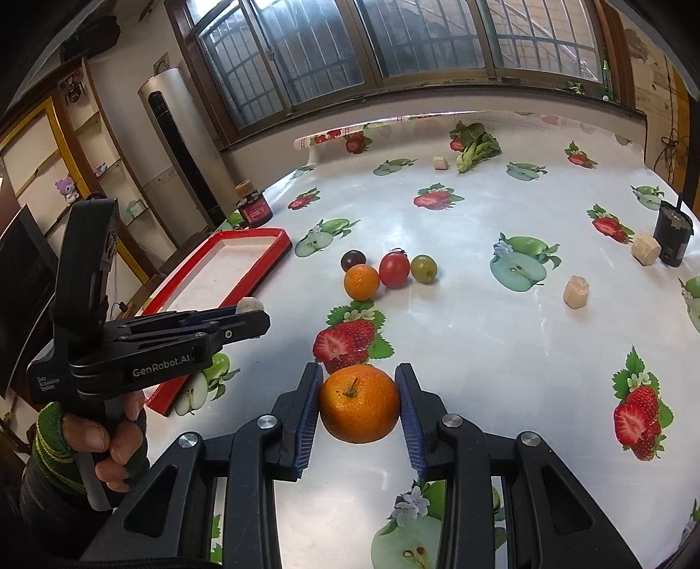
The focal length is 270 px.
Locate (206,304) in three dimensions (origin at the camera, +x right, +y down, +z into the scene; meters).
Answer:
(-0.220, 0.005, 0.350)

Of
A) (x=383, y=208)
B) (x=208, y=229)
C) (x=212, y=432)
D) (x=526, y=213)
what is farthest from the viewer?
(x=208, y=229)

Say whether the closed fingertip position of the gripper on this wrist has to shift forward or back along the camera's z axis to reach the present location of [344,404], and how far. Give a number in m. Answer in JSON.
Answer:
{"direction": "back", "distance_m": 0.028}

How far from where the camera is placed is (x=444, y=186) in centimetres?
38.6

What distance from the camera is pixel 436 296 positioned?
0.794 feet

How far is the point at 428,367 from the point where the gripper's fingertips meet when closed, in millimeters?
88

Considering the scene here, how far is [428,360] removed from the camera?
0.201m

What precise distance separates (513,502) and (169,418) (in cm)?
32.0

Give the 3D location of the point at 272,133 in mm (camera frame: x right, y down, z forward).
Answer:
(-581, -1150, 1523)

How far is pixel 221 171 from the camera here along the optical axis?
1.721m

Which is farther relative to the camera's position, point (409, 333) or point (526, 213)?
point (526, 213)

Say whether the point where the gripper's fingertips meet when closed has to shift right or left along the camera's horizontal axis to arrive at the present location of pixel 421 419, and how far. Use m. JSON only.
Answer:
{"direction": "right", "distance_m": 0.019}

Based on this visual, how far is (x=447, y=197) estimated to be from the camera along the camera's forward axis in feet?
1.181

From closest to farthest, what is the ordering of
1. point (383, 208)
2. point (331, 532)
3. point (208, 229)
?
point (331, 532) < point (383, 208) < point (208, 229)

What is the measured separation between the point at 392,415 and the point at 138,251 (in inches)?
89.47

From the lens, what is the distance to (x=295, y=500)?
0.150m

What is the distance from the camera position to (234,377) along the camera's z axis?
0.245m

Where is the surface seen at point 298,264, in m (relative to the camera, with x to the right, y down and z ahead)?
(-0.077, -0.048, 0.346)

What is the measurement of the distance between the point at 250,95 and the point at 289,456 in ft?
7.826

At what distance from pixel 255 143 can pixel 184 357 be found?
2046 mm

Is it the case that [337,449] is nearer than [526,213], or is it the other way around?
[337,449]

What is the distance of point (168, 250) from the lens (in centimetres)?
181.8

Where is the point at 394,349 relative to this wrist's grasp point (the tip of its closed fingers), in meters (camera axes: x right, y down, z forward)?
(0.030, 0.003, 0.089)

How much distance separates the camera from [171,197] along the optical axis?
1.736 meters

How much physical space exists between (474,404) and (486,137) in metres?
0.503

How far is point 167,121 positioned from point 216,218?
89.6 cm

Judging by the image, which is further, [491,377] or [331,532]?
[491,377]
